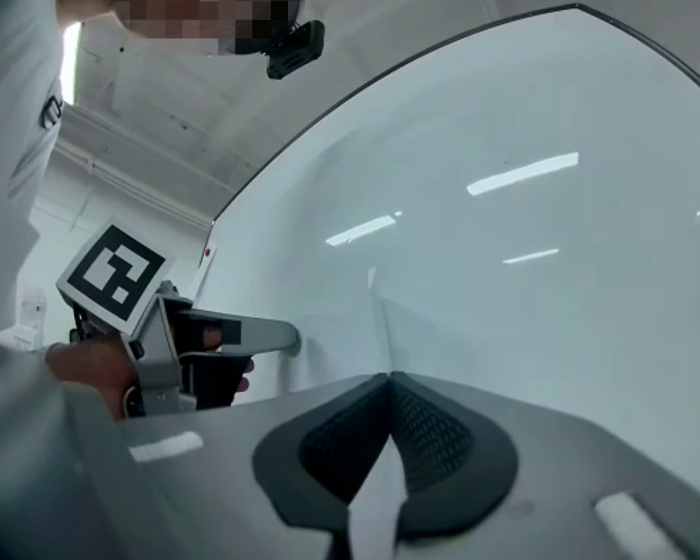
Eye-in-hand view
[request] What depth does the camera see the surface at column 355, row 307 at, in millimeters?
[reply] 187 millimeters
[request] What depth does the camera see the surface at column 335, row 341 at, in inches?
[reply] 7.6 inches
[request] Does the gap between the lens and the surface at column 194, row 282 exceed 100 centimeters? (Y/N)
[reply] N
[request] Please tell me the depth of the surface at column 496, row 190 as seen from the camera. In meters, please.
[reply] 0.124 meters
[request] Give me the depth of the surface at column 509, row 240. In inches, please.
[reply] 4.4 inches
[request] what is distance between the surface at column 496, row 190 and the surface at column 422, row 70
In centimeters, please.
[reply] 26.2 centimeters
